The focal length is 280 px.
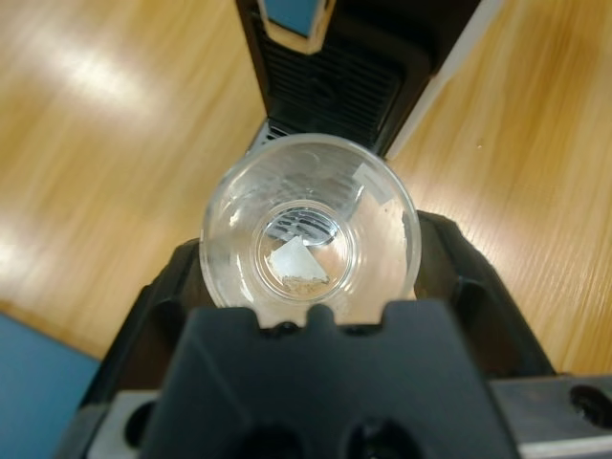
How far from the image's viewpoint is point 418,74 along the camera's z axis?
11.2cm

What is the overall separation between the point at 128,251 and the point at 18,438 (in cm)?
14.8

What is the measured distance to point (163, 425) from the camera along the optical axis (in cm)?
4.3

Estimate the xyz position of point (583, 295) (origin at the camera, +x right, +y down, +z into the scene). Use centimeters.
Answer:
(20.9, 3.7, 21.5)

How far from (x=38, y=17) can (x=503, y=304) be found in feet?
1.33

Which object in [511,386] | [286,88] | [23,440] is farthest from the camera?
[23,440]

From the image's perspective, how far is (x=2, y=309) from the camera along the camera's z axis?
19.8cm

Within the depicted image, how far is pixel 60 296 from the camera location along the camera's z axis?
202 mm

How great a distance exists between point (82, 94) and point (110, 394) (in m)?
0.27

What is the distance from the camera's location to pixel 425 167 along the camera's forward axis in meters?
0.23

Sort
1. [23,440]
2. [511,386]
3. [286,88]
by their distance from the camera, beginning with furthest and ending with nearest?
1. [23,440]
2. [286,88]
3. [511,386]

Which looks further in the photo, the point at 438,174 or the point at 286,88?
the point at 438,174

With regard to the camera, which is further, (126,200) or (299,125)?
(126,200)

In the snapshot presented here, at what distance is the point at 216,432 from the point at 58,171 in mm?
265

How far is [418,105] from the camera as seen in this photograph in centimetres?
15.1

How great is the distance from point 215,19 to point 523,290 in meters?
0.33

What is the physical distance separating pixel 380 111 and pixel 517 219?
0.520ft

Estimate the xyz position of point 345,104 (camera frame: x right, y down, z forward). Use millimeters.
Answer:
(17, -75, 149)

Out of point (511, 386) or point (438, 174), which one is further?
point (438, 174)

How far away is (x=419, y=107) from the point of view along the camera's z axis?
0.15 metres

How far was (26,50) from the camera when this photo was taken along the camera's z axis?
0.23 metres

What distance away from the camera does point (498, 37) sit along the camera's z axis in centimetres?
24.8

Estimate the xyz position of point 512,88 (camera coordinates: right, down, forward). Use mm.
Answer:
(171, -137, 241)
